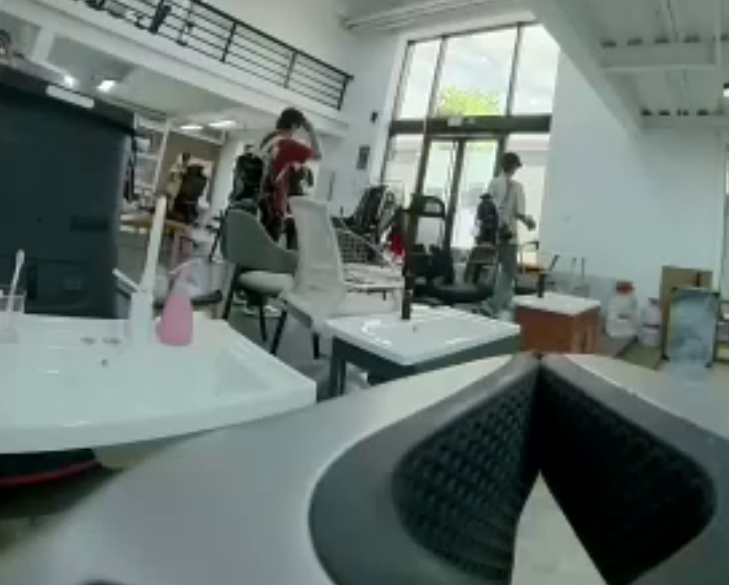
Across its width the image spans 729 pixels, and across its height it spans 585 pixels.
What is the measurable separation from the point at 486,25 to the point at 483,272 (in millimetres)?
5320

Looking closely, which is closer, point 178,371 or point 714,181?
point 178,371

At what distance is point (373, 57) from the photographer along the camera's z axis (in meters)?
7.336

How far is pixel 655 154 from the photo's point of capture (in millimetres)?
3923

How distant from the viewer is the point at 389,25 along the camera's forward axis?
6.948 meters

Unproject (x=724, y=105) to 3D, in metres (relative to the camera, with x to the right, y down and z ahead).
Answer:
(3.924, -1.923, 2.950)

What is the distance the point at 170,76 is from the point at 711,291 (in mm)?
7949

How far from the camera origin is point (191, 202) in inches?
247.19

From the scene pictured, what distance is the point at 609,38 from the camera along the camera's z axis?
2.442 m

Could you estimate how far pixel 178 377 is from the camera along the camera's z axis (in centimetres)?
98.3

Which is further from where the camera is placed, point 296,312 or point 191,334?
point 296,312

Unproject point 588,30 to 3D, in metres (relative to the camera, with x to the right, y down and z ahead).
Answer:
(1.588, -1.960, 2.297)

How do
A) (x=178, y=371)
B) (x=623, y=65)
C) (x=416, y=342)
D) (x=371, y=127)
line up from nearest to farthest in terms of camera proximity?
(x=178, y=371)
(x=416, y=342)
(x=623, y=65)
(x=371, y=127)

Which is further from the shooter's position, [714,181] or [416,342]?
[714,181]

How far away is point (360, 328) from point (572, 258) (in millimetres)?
4016

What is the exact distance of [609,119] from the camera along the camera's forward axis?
4284 millimetres

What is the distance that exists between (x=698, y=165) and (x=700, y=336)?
213.8 cm

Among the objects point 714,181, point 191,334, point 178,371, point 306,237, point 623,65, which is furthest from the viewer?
point 714,181

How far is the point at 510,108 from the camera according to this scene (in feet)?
18.602

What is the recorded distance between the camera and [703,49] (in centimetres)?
197.5

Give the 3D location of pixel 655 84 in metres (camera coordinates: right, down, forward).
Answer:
(2.872, -2.047, 3.002)

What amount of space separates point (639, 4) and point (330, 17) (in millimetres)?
6644

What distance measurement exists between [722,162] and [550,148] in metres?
2.367
